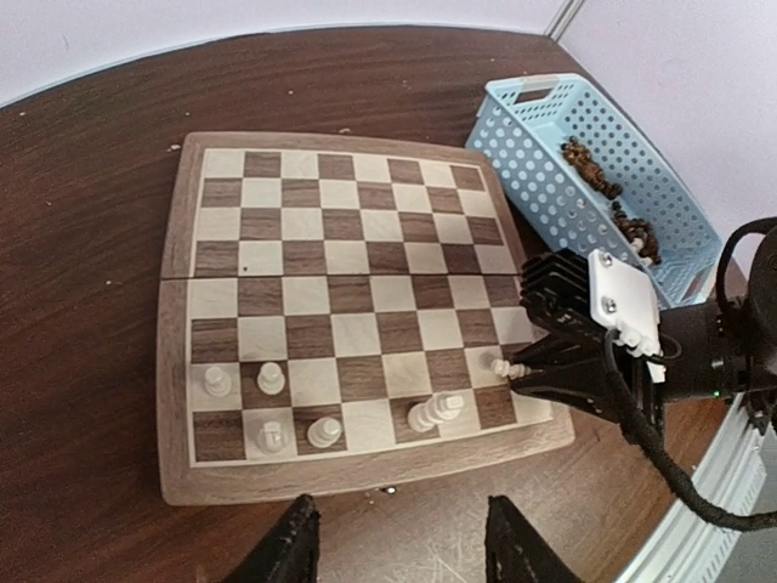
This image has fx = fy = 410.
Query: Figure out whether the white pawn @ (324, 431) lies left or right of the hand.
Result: To grasp the white pawn @ (324, 431), the jaws have to slide left.
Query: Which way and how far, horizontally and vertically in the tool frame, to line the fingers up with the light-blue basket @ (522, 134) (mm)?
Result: The in-plane displacement from the gripper axis to the light-blue basket @ (522, 134) amounts to 109 millimetres to the right and 87 millimetres up.
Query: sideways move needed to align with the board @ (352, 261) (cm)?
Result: Relative to the jaws, the side-to-side position of the board @ (352, 261) is 4 centimetres to the left.
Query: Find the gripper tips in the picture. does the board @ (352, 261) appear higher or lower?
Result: In the picture, the board @ (352, 261) appears higher than the gripper tips.
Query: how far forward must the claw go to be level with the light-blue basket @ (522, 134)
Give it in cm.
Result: Projected onto the approach axis, the distance from the fingertips to the light-blue basket @ (522, 134) comes to 32 centimetres.
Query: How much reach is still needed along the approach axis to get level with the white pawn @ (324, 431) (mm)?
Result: Looking down the gripper's axis, the fingertips are behind the white pawn @ (324, 431) by 106 millimetres.
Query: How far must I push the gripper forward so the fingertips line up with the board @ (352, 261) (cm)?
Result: The forward distance from the fingertips along the gripper's axis to the board @ (352, 261) is 21 centimetres.
